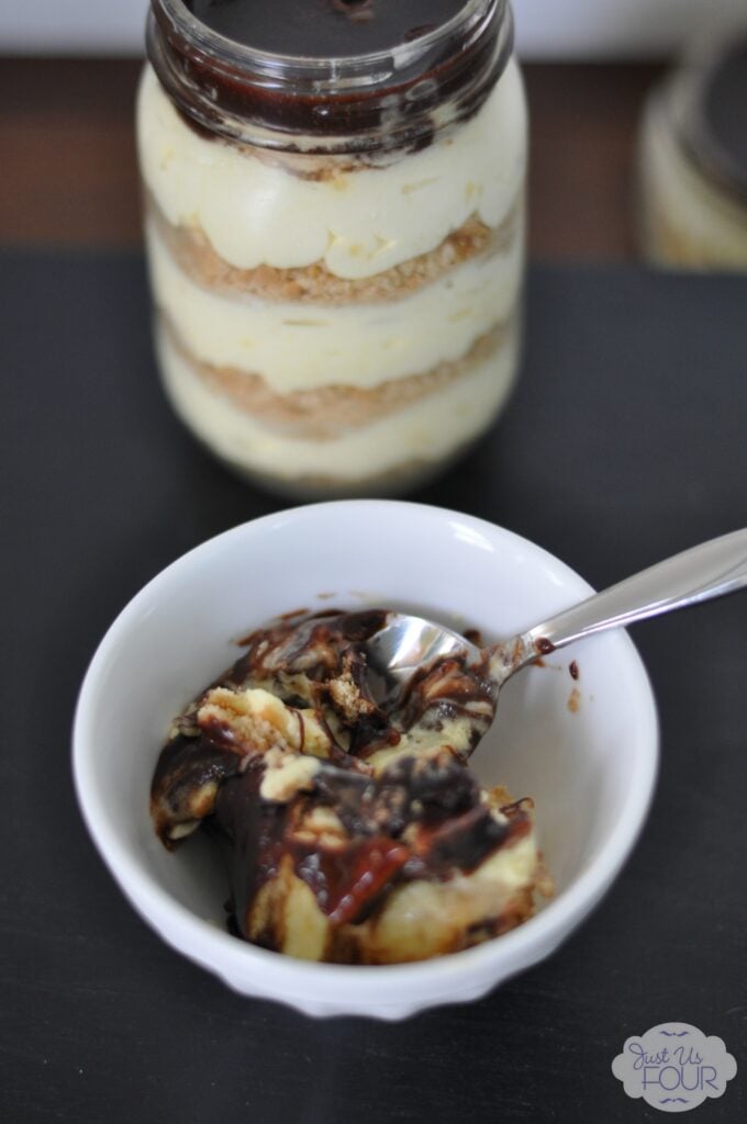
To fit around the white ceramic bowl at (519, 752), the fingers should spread 113 millimetres.
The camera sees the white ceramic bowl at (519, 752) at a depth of 442 millimetres.
